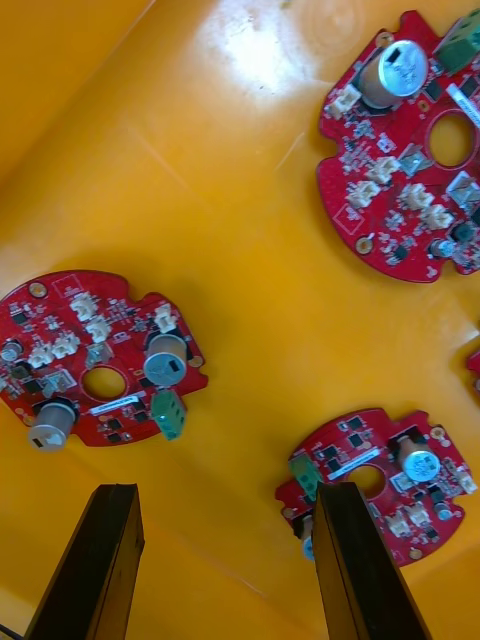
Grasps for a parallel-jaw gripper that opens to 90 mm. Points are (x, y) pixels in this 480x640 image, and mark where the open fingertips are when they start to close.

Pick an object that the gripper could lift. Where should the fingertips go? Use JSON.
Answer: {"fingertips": [[140, 420], [203, 395]]}

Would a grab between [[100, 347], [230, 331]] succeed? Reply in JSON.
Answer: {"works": true}

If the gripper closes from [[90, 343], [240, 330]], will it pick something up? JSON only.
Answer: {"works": true}

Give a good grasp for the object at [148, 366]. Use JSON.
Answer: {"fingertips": [[120, 336], [214, 340]]}

